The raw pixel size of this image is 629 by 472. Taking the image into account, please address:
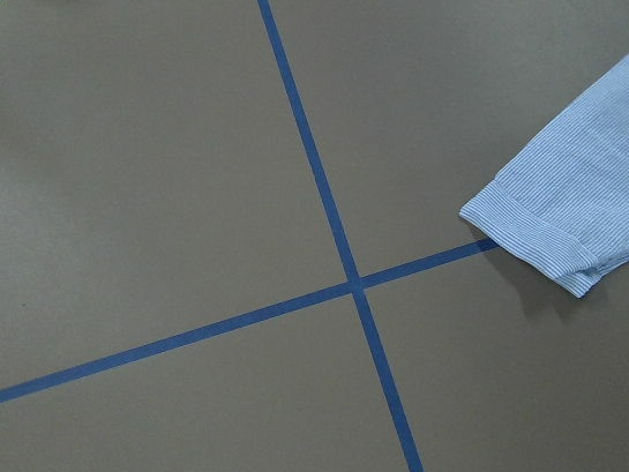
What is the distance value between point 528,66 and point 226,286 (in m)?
0.336

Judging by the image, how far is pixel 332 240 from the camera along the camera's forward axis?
451 millimetres

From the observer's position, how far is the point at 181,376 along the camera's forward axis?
427mm

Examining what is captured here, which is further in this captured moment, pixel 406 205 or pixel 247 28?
pixel 247 28

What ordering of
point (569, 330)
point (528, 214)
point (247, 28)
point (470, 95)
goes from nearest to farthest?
1. point (569, 330)
2. point (528, 214)
3. point (470, 95)
4. point (247, 28)

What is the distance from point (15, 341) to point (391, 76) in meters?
0.397

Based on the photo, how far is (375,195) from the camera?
0.461 meters

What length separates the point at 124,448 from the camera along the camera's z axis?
41.4 cm

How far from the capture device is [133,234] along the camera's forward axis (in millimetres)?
469

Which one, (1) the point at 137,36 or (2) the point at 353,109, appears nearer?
(2) the point at 353,109

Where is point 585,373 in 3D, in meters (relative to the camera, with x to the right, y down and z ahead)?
(0.206, 0.105, 0.401)

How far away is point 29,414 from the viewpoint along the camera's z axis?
1.405ft

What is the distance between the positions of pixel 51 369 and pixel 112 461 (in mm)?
90

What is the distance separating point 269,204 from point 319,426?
18.7 cm

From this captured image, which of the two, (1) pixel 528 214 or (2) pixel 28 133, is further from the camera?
(2) pixel 28 133

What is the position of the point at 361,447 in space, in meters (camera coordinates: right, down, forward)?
(0.035, 0.158, 0.399)

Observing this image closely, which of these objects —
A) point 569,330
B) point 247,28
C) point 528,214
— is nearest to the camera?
point 569,330

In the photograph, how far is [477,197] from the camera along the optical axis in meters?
0.447

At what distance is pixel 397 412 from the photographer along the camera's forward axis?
0.404 m

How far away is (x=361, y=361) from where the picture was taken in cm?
41.8

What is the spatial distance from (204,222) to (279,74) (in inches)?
6.23

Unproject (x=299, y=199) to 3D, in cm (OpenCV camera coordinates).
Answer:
(-1.3, -3.2, 46.5)

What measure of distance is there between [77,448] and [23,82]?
1.136 ft
